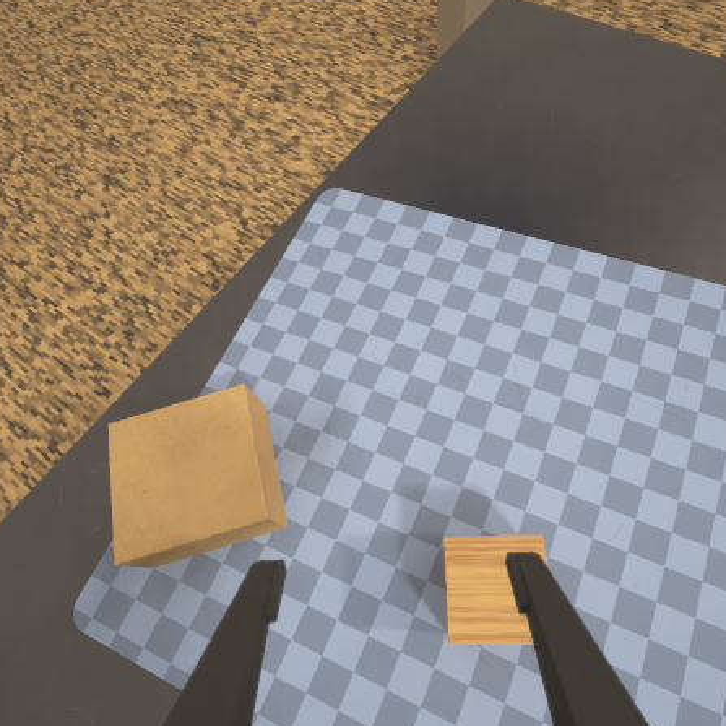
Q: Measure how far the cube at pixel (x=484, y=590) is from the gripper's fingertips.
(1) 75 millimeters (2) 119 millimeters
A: (2) 119 millimeters
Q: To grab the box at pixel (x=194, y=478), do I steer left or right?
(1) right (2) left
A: (2) left
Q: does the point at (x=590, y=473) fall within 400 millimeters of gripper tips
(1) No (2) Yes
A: (2) Yes
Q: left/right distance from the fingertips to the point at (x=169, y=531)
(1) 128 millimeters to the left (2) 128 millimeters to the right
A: (1) 128 millimeters to the left
